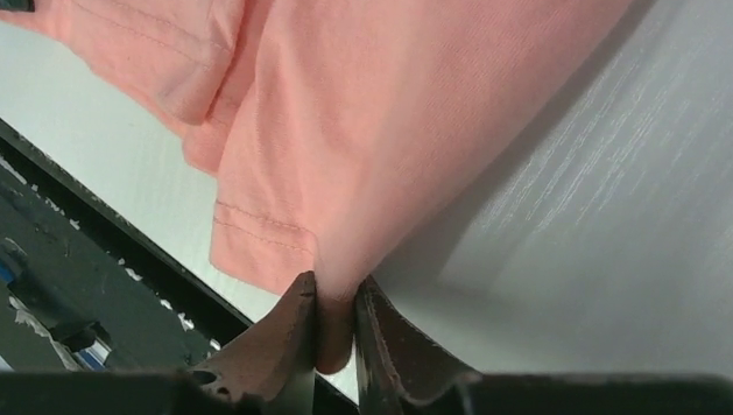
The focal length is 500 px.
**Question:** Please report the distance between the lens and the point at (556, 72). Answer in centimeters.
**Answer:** The distance from the camera to the point at (556, 72) is 11.0 cm.

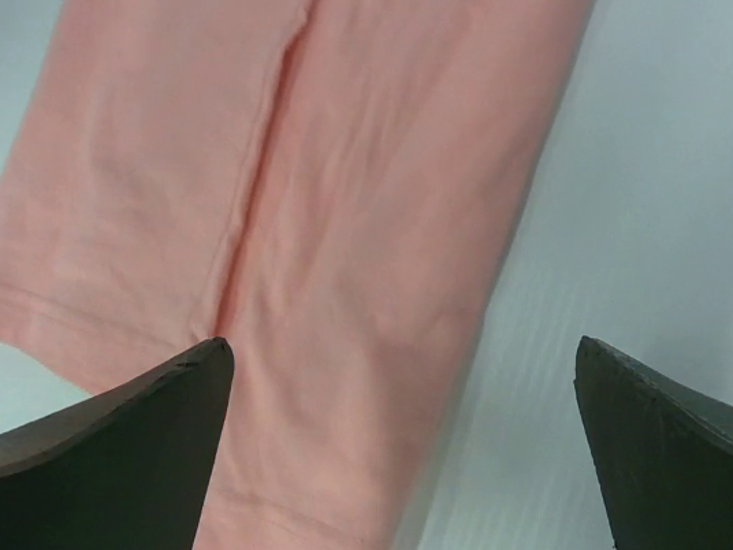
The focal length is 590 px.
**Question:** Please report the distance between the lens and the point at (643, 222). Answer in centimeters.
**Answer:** The distance from the camera to the point at (643, 222) is 18.6 cm.

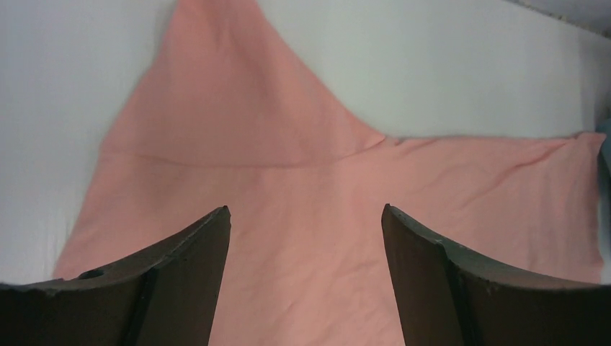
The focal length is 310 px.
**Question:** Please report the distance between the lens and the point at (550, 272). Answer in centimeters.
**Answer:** The distance from the camera to the point at (550, 272) is 40.3 cm.

